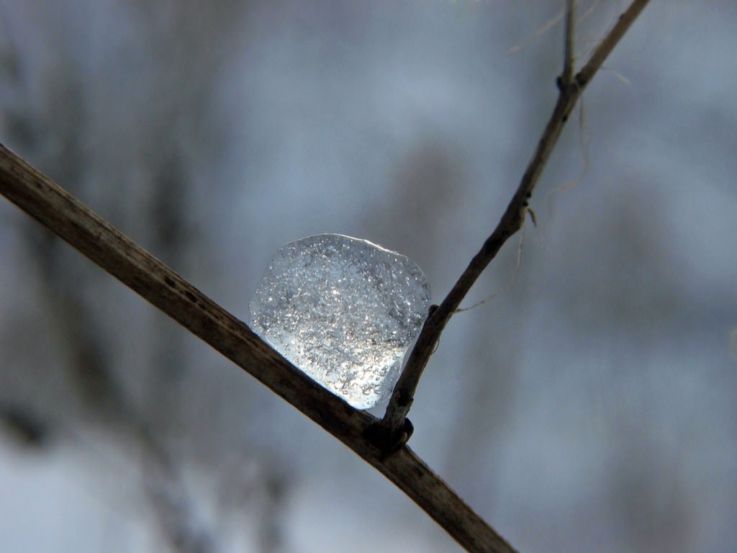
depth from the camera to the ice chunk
4 inches

